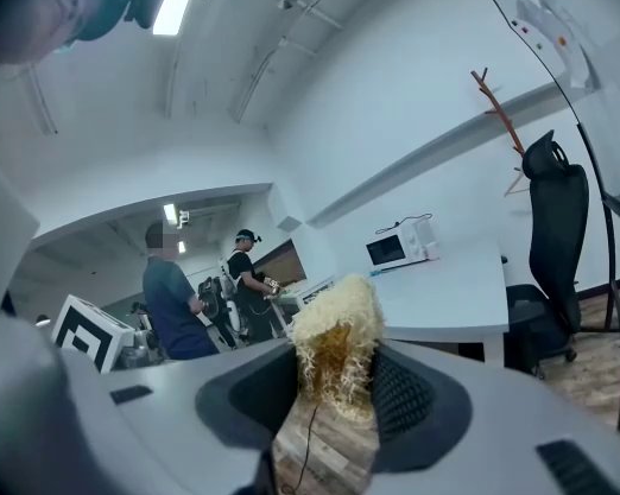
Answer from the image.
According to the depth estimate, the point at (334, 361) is 0.3 ft from the camera.
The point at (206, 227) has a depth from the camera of 17.2 ft.
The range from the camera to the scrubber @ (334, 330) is 0.3 ft.
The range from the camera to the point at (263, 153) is 7.6 ft.
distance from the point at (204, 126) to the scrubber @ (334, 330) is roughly 9.1 ft
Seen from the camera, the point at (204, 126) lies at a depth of 6.2 ft.
